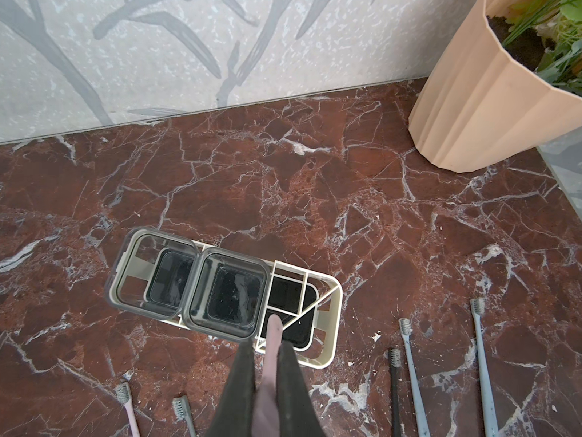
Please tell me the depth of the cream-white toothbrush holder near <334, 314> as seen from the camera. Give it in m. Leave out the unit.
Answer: 0.248
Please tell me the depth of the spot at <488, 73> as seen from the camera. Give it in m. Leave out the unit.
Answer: 0.302
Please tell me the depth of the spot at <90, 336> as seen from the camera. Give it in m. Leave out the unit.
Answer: 0.296
